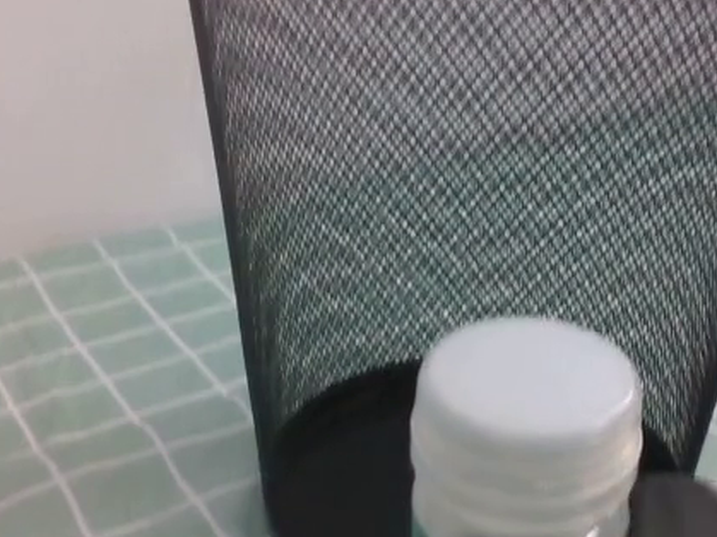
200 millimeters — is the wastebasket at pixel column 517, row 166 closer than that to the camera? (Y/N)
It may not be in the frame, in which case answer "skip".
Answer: N.
